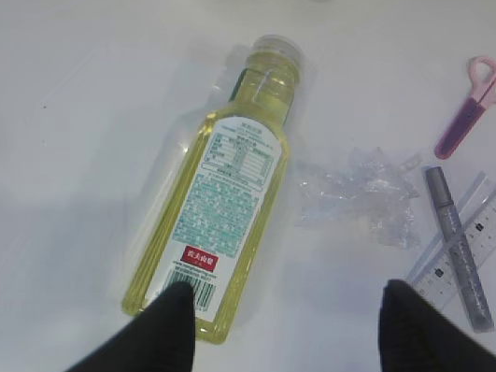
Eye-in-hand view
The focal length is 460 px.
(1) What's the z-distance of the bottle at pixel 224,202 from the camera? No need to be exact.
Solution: 0.26 metres.
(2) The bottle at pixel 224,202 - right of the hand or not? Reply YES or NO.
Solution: NO.
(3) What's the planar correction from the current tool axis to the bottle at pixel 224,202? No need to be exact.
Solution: Left 0.03 metres, then down 0.02 metres.
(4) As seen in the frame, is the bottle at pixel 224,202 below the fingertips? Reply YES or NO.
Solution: NO.
